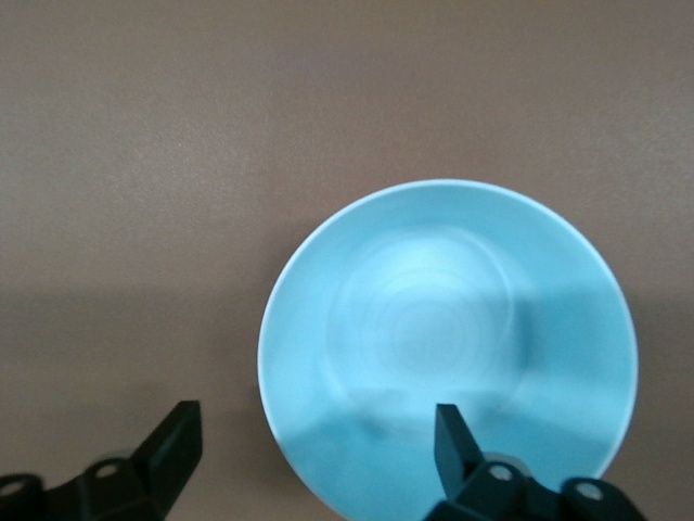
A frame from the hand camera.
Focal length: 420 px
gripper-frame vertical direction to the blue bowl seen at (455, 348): Up
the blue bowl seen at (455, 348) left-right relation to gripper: Right
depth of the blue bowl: 6.9 inches
